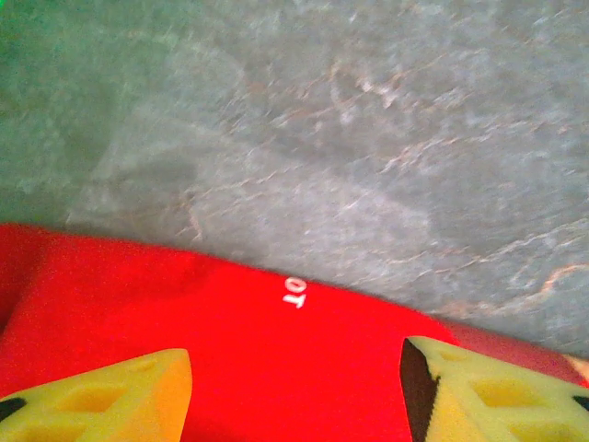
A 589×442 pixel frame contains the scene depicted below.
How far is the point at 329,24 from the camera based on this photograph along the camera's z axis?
0.539 feet

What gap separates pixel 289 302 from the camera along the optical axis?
0.156 metres

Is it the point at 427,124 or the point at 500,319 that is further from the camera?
the point at 500,319

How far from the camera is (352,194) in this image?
6.93 inches

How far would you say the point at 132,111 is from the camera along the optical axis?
141 millimetres

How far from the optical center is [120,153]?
0.140m

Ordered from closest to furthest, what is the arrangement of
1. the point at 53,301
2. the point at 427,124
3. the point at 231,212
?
the point at 53,301
the point at 231,212
the point at 427,124

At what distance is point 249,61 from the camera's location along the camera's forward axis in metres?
0.154

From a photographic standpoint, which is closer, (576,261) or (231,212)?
(231,212)

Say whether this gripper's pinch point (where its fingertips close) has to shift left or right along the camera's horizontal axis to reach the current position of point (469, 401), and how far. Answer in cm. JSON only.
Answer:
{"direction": "right", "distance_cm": 3.0}

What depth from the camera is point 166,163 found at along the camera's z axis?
5.76 inches

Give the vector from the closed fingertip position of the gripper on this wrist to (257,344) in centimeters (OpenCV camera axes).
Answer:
(-1.5, 1.6, 5.5)

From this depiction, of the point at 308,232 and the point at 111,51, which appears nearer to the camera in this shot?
the point at 111,51

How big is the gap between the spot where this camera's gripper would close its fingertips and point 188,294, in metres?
0.060

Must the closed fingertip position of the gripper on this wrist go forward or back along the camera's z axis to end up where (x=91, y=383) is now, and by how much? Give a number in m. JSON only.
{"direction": "back", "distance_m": 0.022}

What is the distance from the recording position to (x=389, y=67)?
0.177 meters

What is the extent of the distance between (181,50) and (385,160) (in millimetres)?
105

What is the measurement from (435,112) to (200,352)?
0.531 feet

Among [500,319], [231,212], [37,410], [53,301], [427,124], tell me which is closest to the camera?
[37,410]

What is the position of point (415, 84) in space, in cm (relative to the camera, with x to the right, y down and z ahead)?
(6.4, -7.0, 18.3)

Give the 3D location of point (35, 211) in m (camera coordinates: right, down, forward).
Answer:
(-0.094, -0.004, 0.133)

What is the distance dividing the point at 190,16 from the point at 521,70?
0.183 metres

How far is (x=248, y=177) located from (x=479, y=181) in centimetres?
13.3

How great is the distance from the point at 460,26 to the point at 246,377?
0.202 m

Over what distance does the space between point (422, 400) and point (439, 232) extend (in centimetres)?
13.3

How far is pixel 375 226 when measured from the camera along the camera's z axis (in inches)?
7.16

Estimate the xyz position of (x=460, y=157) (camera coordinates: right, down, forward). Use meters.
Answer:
(0.093, -0.035, 0.196)
